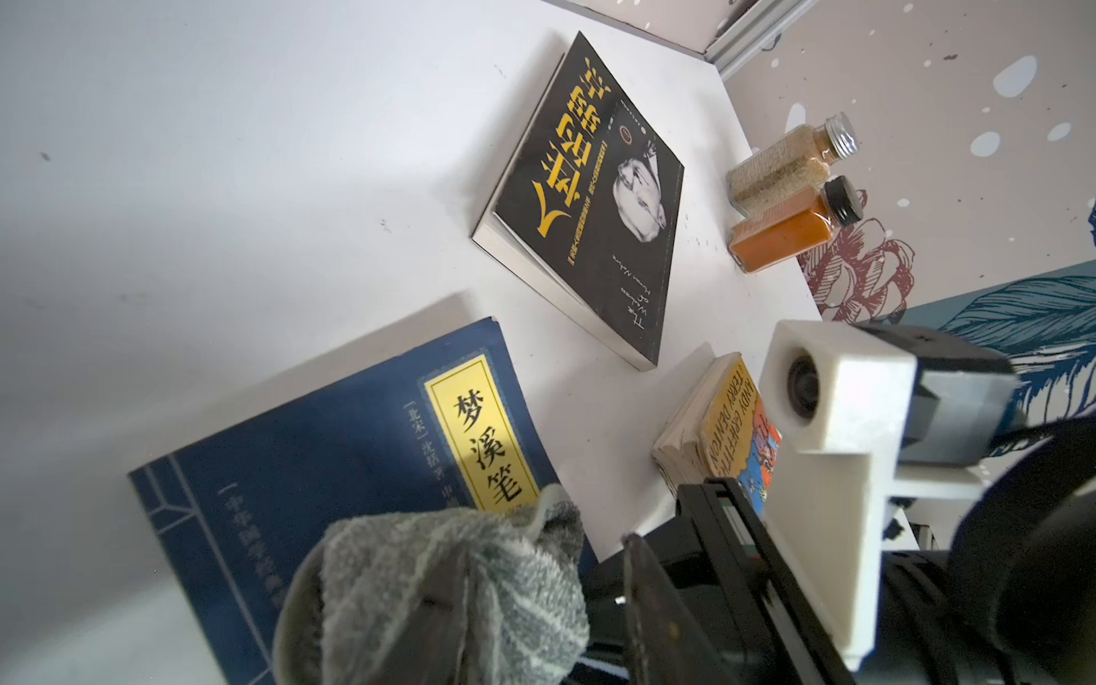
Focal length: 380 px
Of the orange-filled spice jar at 797,224 and the blue book, which sits deeper in the scene?
the orange-filled spice jar

Of the yellow label at 474,419 and the grey cloth, which sits deeper in the scene?
the yellow label

Can you estimate how wide the orange-filled spice jar at 797,224 actually is?
It's about 4.8cm across.

